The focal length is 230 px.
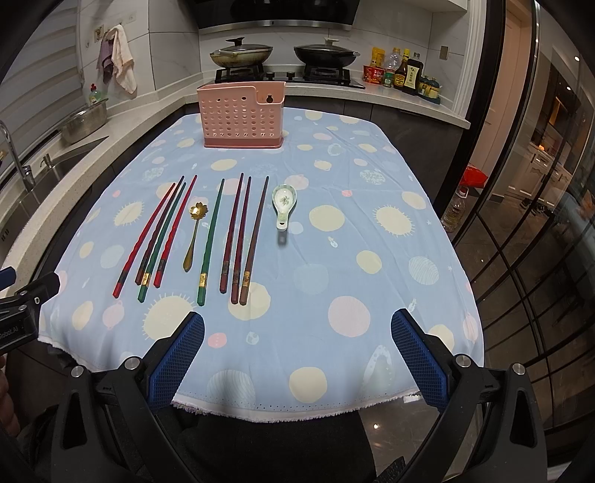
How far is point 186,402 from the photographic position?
6.23 inches

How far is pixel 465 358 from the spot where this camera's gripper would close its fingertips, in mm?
91

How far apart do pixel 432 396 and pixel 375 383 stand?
0.142 metres

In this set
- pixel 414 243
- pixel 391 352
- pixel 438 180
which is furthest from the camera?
pixel 438 180

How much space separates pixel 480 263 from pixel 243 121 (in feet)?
5.451

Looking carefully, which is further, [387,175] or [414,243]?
[387,175]

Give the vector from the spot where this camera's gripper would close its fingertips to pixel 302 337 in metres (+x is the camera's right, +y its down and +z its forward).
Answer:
(0.003, 0.049, 0.084)

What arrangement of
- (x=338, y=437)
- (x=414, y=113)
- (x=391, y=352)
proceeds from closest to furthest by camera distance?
(x=338, y=437) < (x=391, y=352) < (x=414, y=113)

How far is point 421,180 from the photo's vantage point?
1.074 m

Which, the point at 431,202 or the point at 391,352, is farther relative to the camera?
the point at 431,202

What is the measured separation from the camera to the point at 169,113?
2.105 ft

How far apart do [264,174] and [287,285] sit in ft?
0.754

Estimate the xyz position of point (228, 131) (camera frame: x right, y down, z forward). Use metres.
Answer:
(-0.154, -0.258, 0.440)

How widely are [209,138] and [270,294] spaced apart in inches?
16.28

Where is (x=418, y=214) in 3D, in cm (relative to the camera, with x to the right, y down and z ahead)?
(20.3, -6.0, 35.1)

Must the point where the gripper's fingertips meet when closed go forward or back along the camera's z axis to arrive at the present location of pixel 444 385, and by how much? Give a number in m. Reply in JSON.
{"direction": "back", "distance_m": 0.072}

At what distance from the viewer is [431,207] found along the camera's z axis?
37.2 cm

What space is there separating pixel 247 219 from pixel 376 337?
227mm

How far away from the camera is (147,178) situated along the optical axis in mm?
384

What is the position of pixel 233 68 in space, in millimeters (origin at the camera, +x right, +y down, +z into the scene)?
(-325, -904, 848)

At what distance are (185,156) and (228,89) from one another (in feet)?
0.582

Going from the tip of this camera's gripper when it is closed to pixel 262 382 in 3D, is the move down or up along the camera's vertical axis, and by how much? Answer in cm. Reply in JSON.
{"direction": "down", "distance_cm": 8.3}

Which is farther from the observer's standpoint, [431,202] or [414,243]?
[431,202]

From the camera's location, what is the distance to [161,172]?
1.301ft

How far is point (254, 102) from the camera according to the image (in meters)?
0.387

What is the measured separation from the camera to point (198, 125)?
571mm

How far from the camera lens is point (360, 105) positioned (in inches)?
31.37
